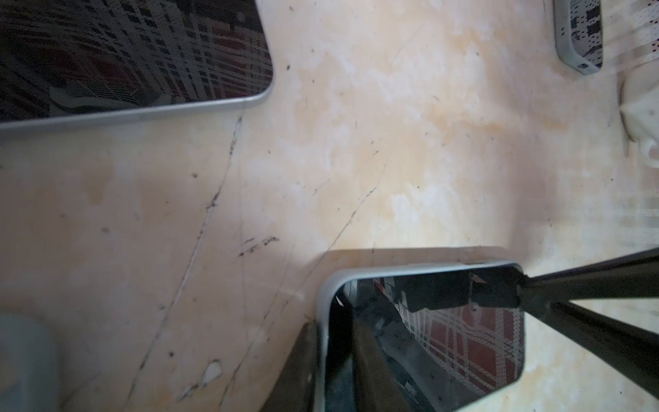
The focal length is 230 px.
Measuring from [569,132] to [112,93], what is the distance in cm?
33.1

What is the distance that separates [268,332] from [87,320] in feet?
0.18

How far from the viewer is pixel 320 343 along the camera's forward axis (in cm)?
9.4

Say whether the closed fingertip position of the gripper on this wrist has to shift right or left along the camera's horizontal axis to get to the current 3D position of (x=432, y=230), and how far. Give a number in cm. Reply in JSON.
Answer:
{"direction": "right", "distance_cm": 5.8}

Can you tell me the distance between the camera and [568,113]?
22.3cm

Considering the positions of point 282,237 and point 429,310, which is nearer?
point 282,237

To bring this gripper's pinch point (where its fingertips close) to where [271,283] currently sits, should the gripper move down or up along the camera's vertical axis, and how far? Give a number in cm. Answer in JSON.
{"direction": "up", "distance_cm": 2.1}

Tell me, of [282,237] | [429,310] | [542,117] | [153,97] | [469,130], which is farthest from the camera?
[542,117]

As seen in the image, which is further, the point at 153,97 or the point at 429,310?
the point at 429,310

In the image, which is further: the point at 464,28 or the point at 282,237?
the point at 464,28

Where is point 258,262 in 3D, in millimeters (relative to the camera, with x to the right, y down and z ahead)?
(-30, 22, 92)

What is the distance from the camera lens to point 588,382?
21.3cm

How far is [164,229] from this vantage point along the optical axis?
0.08 meters

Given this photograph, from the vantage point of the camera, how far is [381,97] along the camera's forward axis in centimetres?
12.4

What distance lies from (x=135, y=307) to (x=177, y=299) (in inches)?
0.45

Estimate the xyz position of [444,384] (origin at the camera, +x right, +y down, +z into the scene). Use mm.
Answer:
(57, 88, 121)

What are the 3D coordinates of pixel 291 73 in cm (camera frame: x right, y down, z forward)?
(-1.9, -5.4, 10.3)

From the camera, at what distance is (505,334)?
14.7 centimetres

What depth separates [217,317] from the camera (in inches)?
3.35

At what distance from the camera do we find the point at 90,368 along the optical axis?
7.0 cm

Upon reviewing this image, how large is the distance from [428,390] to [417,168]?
108 mm

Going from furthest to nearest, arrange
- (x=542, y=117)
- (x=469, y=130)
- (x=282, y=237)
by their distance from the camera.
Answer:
(x=542, y=117) > (x=469, y=130) > (x=282, y=237)

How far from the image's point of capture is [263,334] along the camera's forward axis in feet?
0.30

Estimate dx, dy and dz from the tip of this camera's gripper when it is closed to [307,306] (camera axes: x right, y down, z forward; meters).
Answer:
(-0.011, -0.010, 0.006)

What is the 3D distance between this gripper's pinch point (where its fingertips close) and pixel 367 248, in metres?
0.04

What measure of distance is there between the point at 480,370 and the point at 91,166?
0.20m

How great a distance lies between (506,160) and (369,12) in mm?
136
